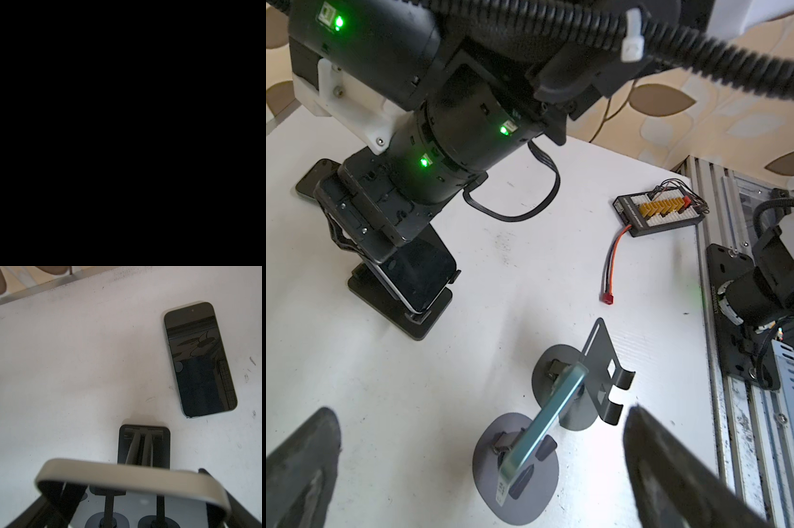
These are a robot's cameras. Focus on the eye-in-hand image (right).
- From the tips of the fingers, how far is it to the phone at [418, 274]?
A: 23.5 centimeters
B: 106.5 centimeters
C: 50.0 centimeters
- A: 23.5 centimeters
